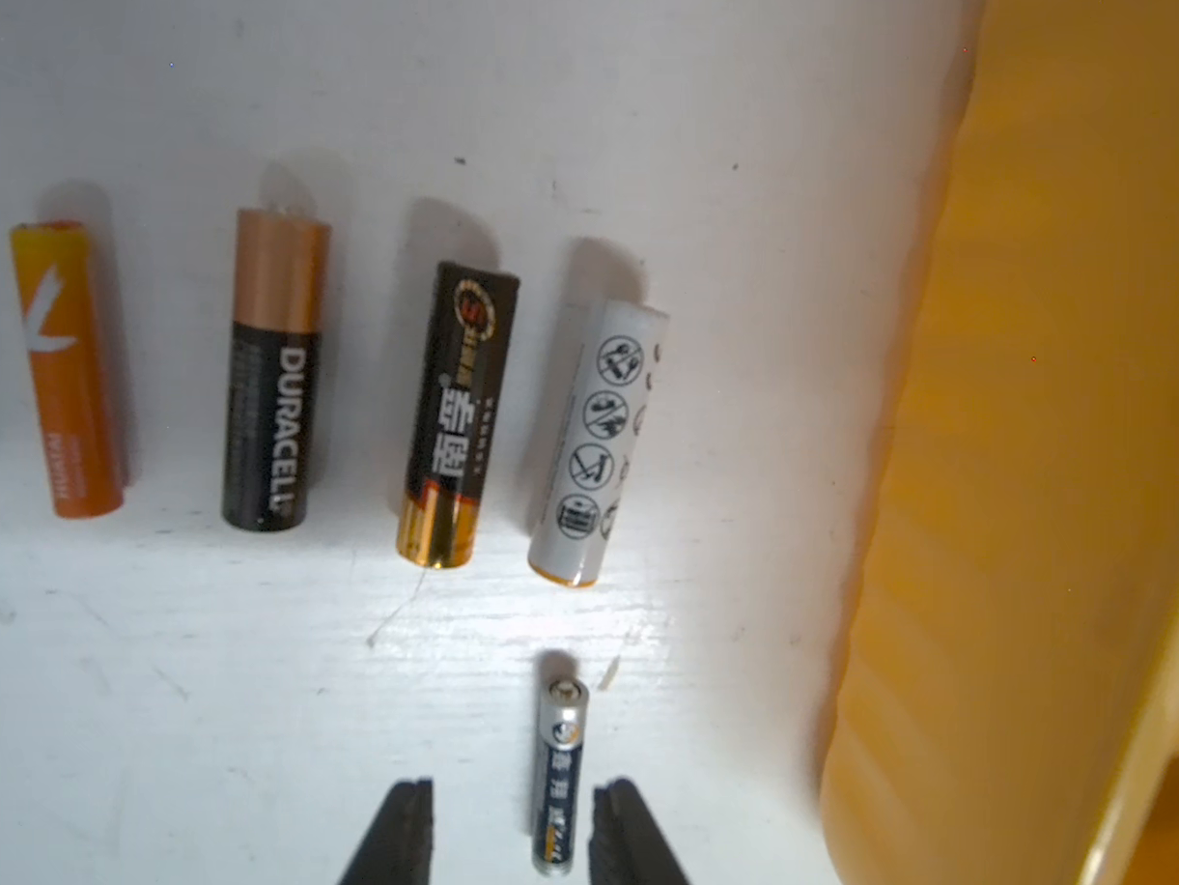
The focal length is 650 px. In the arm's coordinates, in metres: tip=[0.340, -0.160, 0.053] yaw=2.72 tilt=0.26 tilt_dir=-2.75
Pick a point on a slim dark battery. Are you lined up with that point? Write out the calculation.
Slim dark battery: at (471, 311)
Spot straight below the gripper: (483, 645)
Gap right in the image: about -0.003 m
Gap up in the image: about 0.065 m
Image right, in the arm's axes = (cos(yaw), sin(yaw)) = (cos(2.72), sin(2.72)) = (-0.912, 0.409)
Image up, in the arm's axes = (-sin(yaw), cos(yaw)) = (-0.409, -0.912)
Move = gap right * image right + gap up * image up = -0.003 * (-0.912, 0.409) + 0.065 * (-0.409, -0.912) = (-0.024, -0.061) m
New position = tip + move = (0.340, -0.160) + (-0.024, -0.061) = (0.316, -0.221) m
Distance to move = sqrt((-0.024)^2 + (-0.061)^2) = 0.066 m
Lined up (within 0.02 m)? 0.066 >= 0.02, so no
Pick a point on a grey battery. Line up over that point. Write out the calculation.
Grey battery: at (568, 698)
Spot straight below the gripper: (483, 645)
Gap right in the image: about 0.016 m
Gap up in the image: about -0.009 m
Image right, in the arm's axes = (cos(yaw), sin(yaw)) = (cos(2.72), sin(2.72)) = (-0.912, 0.409)
Image up, in the arm's axes = (-sin(yaw), cos(yaw)) = (-0.409, -0.912)
Move = gap right * image right + gap up * image up = 0.016 * (-0.912, 0.409) + (-0.009) * (-0.409, -0.912) = (-0.011, 0.015) m
New position = tip + move = (0.340, -0.160) + (-0.011, 0.015) = (0.329, -0.145) m
Distance to move = sqrt((-0.011)^2 + 0.015^2) = 0.019 m
Lined up before moving (within 0.02 m)? 0.019 < 0.02, so yes
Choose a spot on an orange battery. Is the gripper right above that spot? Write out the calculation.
Orange battery: at (46, 246)
Spot straight below the gripper: (483, 645)
Gap right in the image: about -0.064 m
Gap up in the image: about 0.074 m
Image right, in the arm's axes = (cos(yaw), sin(yaw)) = (cos(2.72), sin(2.72)) = (-0.912, 0.409)
Image up, in the arm's axes = (-sin(yaw), cos(yaw)) = (-0.409, -0.912)
Move = gap right * image right + gap up * image up = -0.064 * (-0.912, 0.409) + 0.074 * (-0.409, -0.912) = (0.028, -0.094) m
New position = tip + move = (0.340, -0.160) + (0.028, -0.094) = (0.368, -0.254) m
Distance to move = sqrt(0.028^2 + (-0.094)^2) = 0.098 m
Lined up (within 0.02 m)? 0.098 >= 0.02, so no
